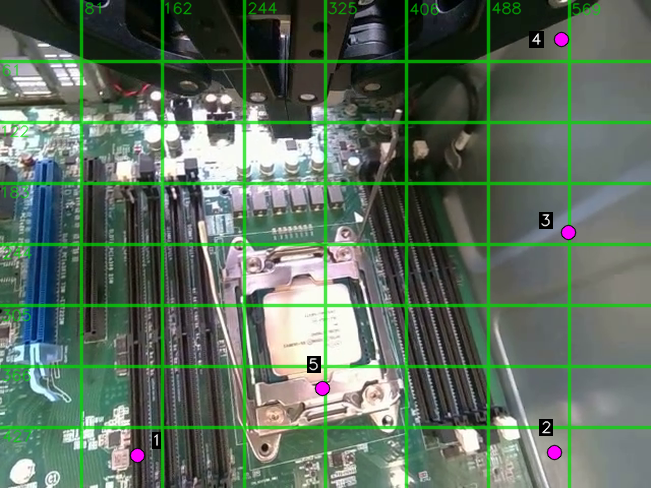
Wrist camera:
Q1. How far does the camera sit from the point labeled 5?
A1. 7.0in

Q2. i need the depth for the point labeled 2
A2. 6.8in

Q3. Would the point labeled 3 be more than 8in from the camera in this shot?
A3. No

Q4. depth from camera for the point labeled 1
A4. 6.2in

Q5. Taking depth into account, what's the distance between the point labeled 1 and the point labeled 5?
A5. 3.1in

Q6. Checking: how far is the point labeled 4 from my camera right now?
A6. 6.0in

